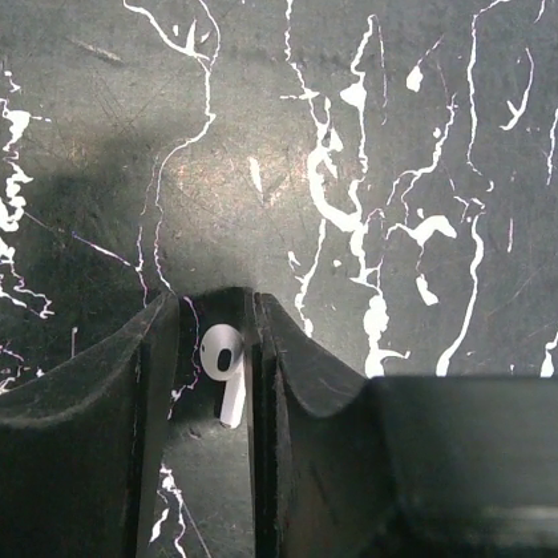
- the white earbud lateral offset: Right 0.003 metres
